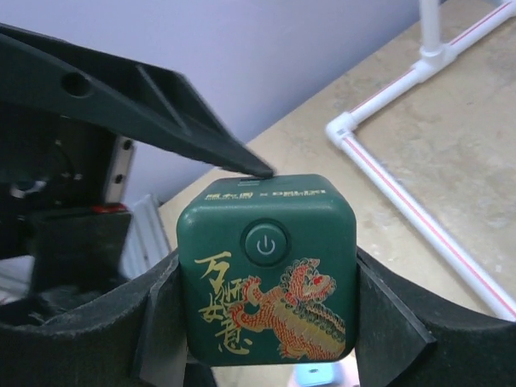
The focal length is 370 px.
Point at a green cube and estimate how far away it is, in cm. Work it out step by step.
Pixel: (266, 229)
Opposite edges: (182, 274), (356, 266)
Span in the image = sqrt((356 - 182)**2 + (274 - 266)**2) = 174 px
Actual span ~ 5.3 cm
Depth = focal length * actual span / span in the image = 370 * 5.3 / 174 = 11.3 cm
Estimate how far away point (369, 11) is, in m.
0.670
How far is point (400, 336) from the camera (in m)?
0.078
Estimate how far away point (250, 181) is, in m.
0.147
